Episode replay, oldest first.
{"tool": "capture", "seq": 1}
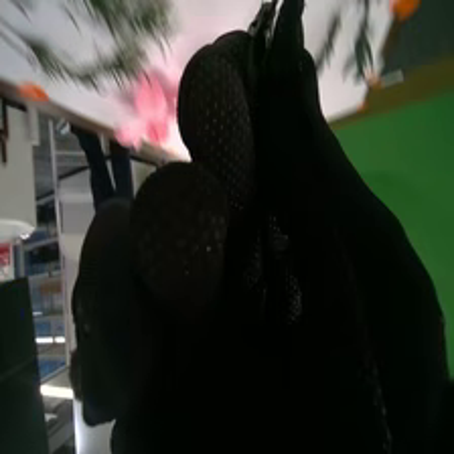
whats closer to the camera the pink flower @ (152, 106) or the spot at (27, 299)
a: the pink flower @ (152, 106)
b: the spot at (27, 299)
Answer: a
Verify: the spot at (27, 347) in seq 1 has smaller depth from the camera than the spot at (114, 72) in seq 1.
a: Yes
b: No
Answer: b
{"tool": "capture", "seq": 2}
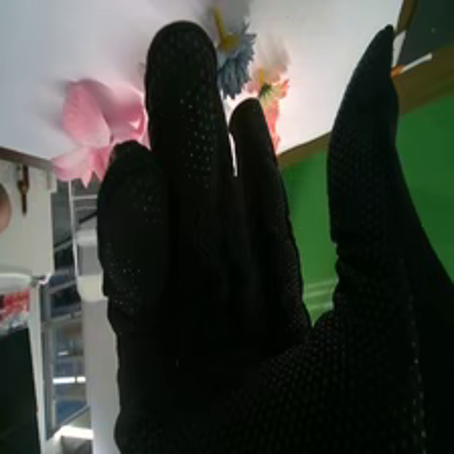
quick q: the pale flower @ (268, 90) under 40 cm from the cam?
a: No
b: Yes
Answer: b
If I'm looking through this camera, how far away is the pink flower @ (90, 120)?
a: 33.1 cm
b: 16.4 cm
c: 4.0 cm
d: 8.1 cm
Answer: b
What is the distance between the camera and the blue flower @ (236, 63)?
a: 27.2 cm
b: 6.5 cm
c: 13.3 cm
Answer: c
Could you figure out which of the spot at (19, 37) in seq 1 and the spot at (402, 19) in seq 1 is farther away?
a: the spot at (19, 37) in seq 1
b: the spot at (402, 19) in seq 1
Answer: b
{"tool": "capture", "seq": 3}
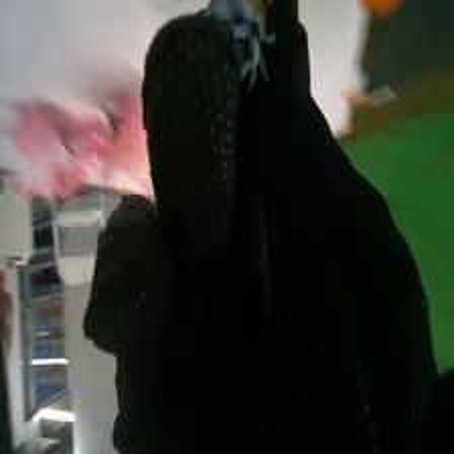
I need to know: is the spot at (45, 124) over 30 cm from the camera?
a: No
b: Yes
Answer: a
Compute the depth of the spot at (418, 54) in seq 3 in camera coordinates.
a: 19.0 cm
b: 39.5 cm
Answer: a
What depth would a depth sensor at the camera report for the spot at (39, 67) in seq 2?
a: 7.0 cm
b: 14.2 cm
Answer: b
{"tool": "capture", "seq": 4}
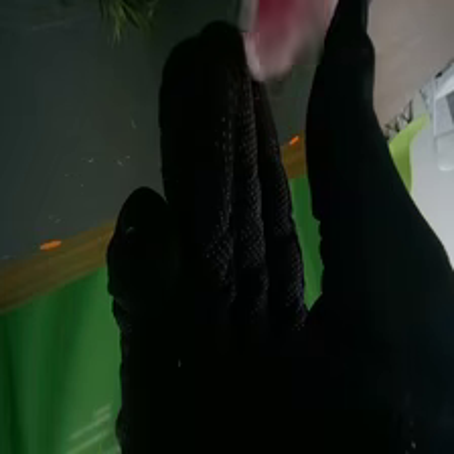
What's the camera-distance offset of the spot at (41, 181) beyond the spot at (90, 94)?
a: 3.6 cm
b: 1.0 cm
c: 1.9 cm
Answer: a
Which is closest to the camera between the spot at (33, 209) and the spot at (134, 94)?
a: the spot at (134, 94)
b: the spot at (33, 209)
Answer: a
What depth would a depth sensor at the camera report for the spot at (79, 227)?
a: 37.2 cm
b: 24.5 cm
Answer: b
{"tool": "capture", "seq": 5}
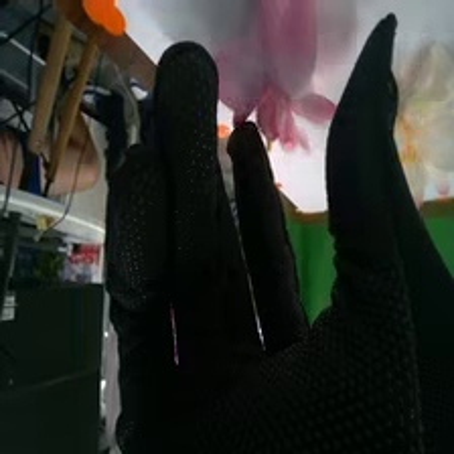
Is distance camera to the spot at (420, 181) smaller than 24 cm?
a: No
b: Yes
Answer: b
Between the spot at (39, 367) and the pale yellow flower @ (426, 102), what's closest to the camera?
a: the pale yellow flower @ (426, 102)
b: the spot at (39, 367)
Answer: a
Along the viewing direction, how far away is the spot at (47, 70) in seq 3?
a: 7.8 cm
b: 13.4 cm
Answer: b
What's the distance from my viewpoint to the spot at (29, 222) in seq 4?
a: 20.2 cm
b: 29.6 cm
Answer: a
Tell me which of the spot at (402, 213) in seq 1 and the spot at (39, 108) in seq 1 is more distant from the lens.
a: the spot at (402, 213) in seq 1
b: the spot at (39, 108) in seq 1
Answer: a
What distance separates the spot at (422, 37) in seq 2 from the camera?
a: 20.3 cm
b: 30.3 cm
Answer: a
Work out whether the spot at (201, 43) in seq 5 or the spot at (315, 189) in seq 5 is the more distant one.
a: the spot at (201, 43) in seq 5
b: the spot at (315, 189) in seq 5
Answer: b
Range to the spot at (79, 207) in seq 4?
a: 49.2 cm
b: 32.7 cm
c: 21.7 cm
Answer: c
